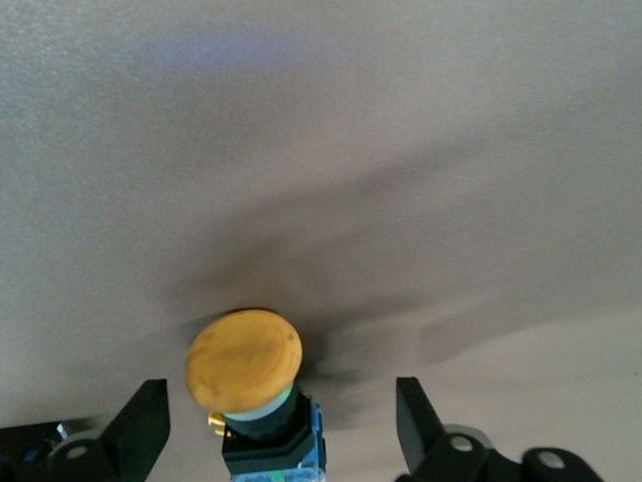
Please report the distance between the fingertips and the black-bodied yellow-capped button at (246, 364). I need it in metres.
0.038 metres
